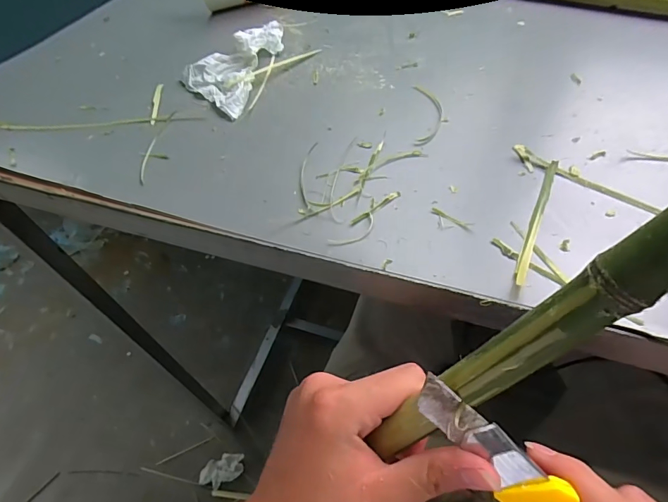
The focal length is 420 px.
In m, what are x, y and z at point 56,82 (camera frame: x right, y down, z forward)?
(-0.247, -0.150, 0.378)

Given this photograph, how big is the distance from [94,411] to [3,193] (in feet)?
2.86

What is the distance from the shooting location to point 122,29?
44.0 cm

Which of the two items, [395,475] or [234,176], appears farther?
[234,176]

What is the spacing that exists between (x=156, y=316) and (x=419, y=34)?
3.302 feet

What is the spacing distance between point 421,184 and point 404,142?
0.145ft

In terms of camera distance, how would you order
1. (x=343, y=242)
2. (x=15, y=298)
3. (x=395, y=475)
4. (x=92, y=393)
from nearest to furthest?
(x=395, y=475)
(x=343, y=242)
(x=92, y=393)
(x=15, y=298)

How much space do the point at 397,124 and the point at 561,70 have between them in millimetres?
154

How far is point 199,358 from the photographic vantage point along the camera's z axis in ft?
3.58

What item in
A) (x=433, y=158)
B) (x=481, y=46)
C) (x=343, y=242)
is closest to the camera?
(x=343, y=242)

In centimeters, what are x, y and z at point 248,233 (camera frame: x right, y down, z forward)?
(-5.3, -1.1, 26.4)

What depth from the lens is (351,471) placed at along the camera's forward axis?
0.660 ft

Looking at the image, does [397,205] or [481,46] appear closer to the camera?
[397,205]

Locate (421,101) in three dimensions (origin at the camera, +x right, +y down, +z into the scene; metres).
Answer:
(0.071, -0.121, 0.344)

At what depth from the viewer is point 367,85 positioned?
364 millimetres

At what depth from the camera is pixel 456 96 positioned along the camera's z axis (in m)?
0.35

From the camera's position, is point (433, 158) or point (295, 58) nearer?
point (433, 158)

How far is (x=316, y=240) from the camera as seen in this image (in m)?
0.26

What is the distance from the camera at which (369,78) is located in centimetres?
37.1

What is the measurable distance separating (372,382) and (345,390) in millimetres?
15

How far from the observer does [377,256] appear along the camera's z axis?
0.25m

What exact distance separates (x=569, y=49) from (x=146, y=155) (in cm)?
36.7

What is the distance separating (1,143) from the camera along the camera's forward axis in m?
0.34
